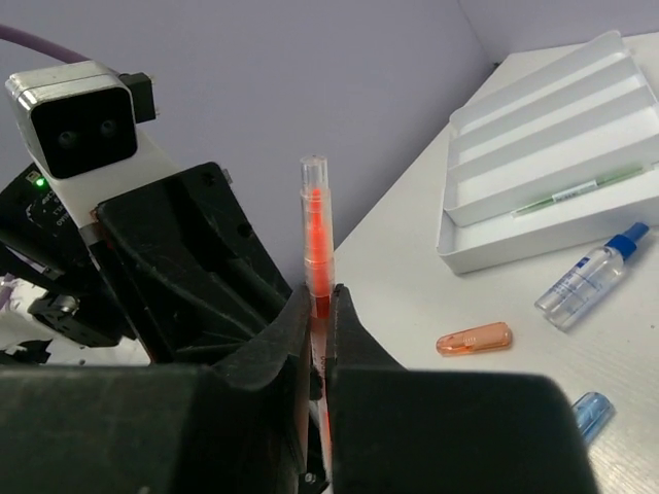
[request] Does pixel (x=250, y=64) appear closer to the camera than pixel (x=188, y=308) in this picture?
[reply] no
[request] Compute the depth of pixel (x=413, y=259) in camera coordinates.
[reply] around 60.4 centimeters
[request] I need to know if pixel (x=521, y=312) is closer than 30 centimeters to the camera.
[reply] no
